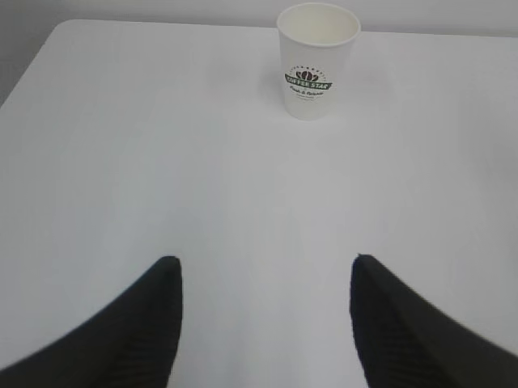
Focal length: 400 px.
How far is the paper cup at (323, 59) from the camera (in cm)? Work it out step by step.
Actual span ≈ 7.5 cm
Opposite edges: (280, 63), (347, 58)
Apparent span = √((347 - 280)² + (63 - 58)²) = 67 px
Depth = focal length × actual span / apparent span = 400 × 7.5 / 67 = 44.8 cm
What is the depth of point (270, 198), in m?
0.426
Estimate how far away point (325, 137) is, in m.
0.488
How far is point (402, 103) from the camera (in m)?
0.527
